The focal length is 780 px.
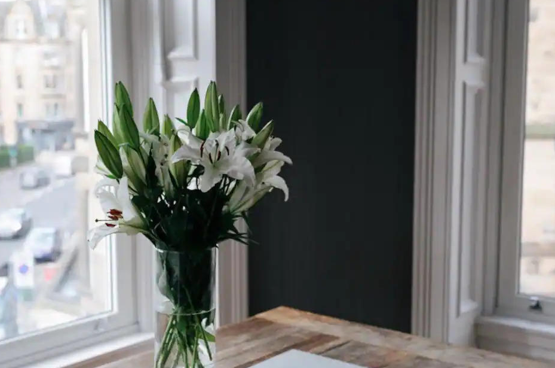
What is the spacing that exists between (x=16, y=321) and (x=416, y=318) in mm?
1213

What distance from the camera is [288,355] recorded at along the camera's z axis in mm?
1813

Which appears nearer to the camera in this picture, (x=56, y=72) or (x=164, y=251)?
(x=164, y=251)

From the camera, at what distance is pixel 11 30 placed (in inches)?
83.0

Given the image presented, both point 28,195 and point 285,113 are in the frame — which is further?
point 285,113

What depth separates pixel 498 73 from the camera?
251 cm

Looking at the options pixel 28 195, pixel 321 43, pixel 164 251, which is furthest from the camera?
pixel 321 43

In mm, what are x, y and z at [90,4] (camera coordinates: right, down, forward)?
(-554, -531, 2306)

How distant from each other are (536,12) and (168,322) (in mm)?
1692

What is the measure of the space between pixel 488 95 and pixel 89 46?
1.26 meters

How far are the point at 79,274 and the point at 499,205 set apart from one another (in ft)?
4.47

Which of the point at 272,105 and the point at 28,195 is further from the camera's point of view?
the point at 272,105

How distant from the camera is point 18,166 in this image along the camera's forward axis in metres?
2.15

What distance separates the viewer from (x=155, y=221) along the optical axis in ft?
4.23

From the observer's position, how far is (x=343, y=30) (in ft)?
8.35

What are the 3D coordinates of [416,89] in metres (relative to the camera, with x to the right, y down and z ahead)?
(0.43, -0.29, 2.42)

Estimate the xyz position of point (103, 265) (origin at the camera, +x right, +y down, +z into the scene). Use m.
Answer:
(-0.54, 0.25, 2.40)

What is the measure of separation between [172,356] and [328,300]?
135 cm

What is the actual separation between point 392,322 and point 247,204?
54.5 inches

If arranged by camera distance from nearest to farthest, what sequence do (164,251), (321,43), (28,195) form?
(164,251), (28,195), (321,43)

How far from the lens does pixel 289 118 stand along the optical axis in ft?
8.61

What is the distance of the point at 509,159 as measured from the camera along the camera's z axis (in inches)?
99.5

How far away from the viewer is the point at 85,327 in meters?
2.31
